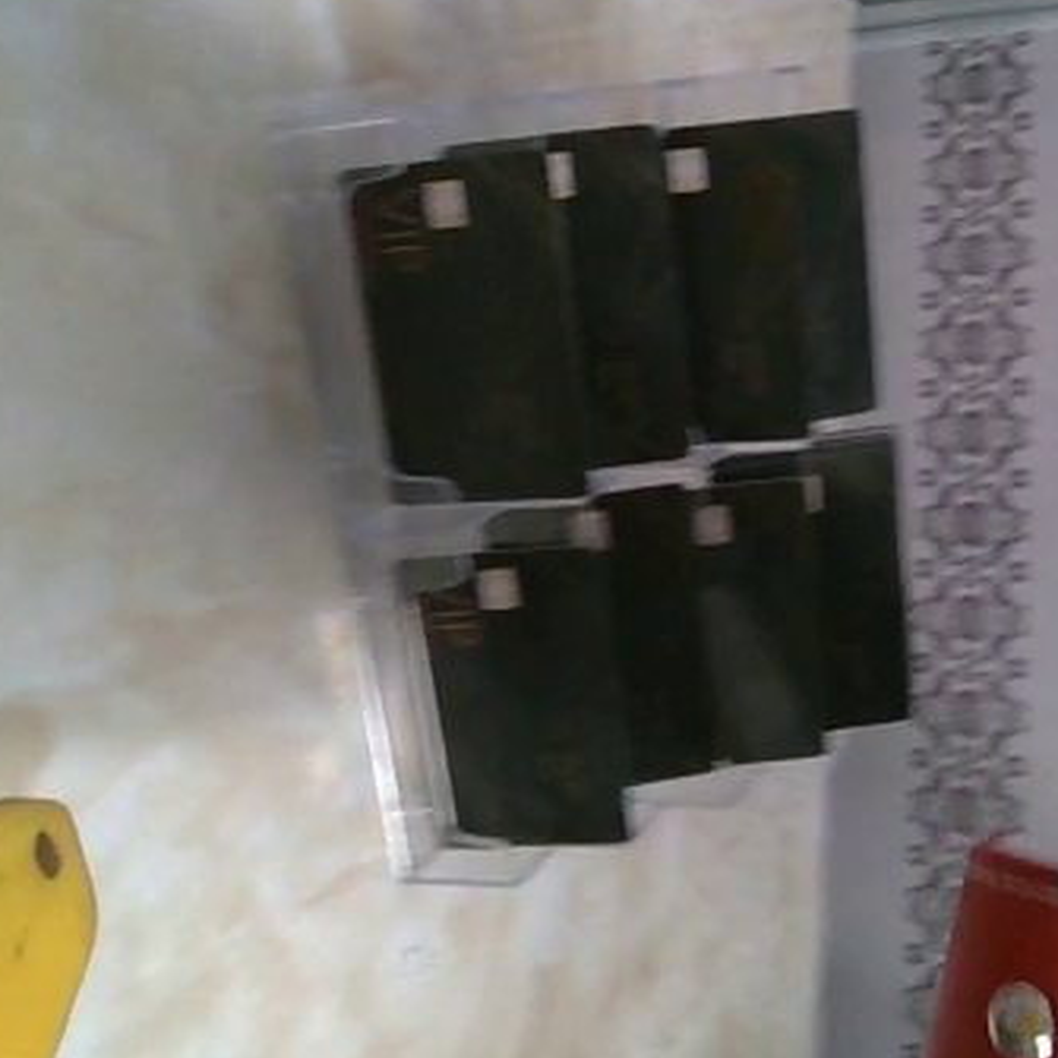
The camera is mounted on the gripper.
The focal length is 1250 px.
> Is the dark card at pixel x=617, y=203's width bigger than 5 centimetres?
A: Yes B: No
B: No
> Longest side of the black credit card at pixel x=753, y=525 — how long?
A: 3.8 centimetres B: 8.1 centimetres
B: 8.1 centimetres
> What does the dark card at pixel x=617, y=203 measure lengthwise?
A: 4.7 centimetres B: 8.3 centimetres
B: 8.3 centimetres
> Which is the closer of the two, the black credit card at pixel x=753, y=525 or the pocketed card at pixel x=456, y=235?
A: the pocketed card B: the black credit card
A: the pocketed card
> What's the actual width across the black credit card at pixel x=753, y=525?
A: 3.2 centimetres B: 2.1 centimetres
A: 3.2 centimetres
> Is the pocketed card at pixel x=456, y=235's width under 3 centimetres?
A: Yes B: No
B: No
> Compute the norm of the vector from the pocketed card at pixel x=456, y=235 to the black credit card at pixel x=753, y=525.
A: 16.9 centimetres B: 11.4 centimetres C: 25.0 centimetres
B: 11.4 centimetres
> How long is the pocketed card at pixel x=456, y=235 physically?
A: 5.8 centimetres B: 17.5 centimetres C: 8.4 centimetres D: 12.1 centimetres
C: 8.4 centimetres
